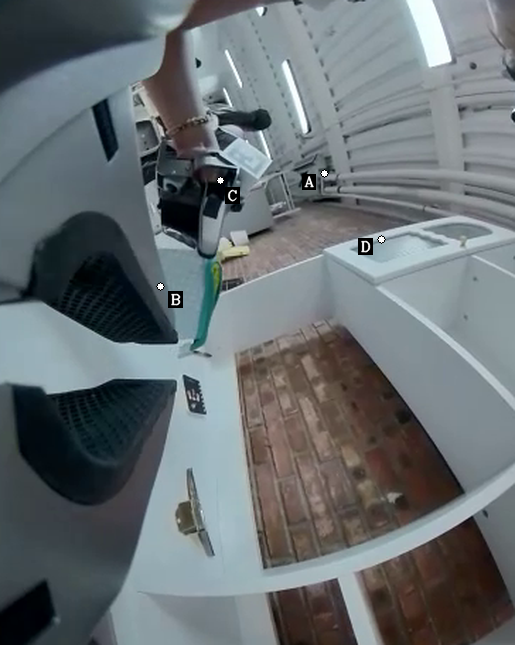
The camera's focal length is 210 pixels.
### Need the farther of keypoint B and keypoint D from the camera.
keypoint D

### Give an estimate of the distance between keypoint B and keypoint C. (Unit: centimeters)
26.2

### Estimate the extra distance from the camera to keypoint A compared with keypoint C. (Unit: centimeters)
311.4

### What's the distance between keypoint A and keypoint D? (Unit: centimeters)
370.9

